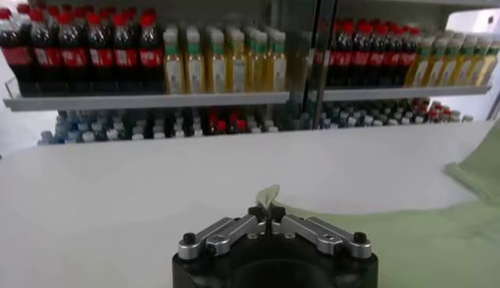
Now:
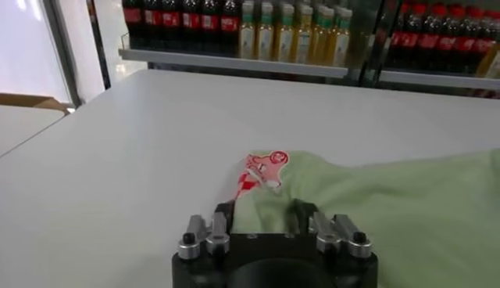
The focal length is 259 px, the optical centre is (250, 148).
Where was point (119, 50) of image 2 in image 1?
[6, 100]
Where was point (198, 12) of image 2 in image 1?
[108, 47]
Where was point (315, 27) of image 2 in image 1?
[249, 52]
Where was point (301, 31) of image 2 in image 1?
[234, 59]
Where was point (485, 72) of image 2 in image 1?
[411, 82]
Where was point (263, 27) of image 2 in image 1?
[192, 57]
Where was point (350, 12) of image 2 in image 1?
[283, 35]
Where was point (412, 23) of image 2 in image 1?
[344, 42]
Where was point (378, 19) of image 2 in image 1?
[313, 40]
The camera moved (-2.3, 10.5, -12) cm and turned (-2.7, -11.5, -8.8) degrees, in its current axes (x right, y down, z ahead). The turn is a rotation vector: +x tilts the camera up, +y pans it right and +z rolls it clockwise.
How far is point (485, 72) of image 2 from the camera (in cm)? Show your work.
In image 1: (411, 82)
Lens distortion: small
Without the rotation = (411, 82) rotated by (2.7, 11.5, 8.8) degrees = (509, 91)
Disparity in x = 509 - 485 = 24 px
Pixels from centre = 509 - 250 = 259 px
Depth = (focal length * move right - pixels from centre * move ahead) / disparity = (259 * (-2.3) - 259 * (-12)) / 24 = (-595.7 - (-3108)) / 24 = 2512.3 / 24 = 104.7 cm
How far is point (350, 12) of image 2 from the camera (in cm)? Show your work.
In image 1: (283, 35)
Lens distortion: small
Without the rotation = (283, 35) rotated by (2.7, 11.5, 8.8) degrees = (359, 25)
Disparity in y = 25 - 12 = 13 px
Pixels from centre = 25 - 148 = -123 px
Depth = (focal length * move down - pixels from centre * move ahead) / disparity = (259 * 10.5 - (-123) * (-12)) / 13 = (2719.5 - 1476) / 13 = 1243.5 / 13 = 95.7 cm
